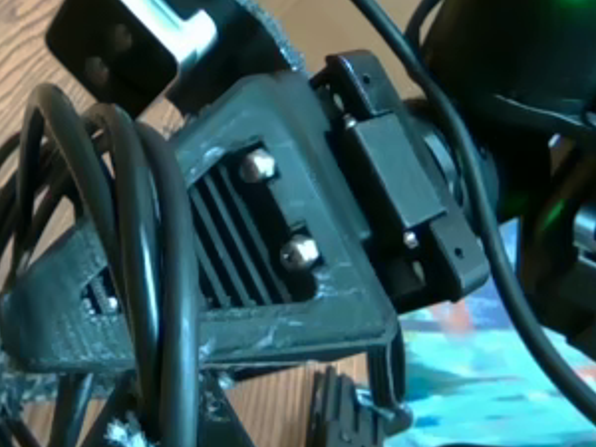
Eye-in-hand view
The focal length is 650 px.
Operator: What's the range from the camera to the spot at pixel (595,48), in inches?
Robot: 7.1 in
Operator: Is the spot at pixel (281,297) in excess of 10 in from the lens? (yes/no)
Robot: No
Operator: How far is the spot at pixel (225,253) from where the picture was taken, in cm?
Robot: 12.8 cm
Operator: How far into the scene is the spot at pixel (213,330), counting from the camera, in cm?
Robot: 12.1 cm
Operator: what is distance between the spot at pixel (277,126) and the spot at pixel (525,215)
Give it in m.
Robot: 0.109 m
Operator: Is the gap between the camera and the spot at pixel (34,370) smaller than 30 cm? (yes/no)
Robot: Yes
